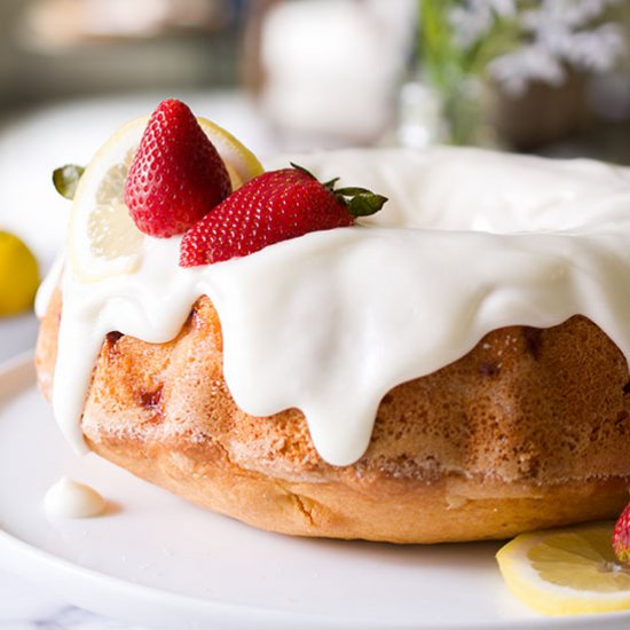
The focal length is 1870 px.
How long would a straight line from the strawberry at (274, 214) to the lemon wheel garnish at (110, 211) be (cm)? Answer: Best guess: 5.2 cm.
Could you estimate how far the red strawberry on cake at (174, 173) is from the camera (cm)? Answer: Depth: 46.0 cm.
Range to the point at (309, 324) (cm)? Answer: I'd estimate 43.9 cm.
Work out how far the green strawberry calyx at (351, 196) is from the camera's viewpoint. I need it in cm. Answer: Approximately 50.1 cm.
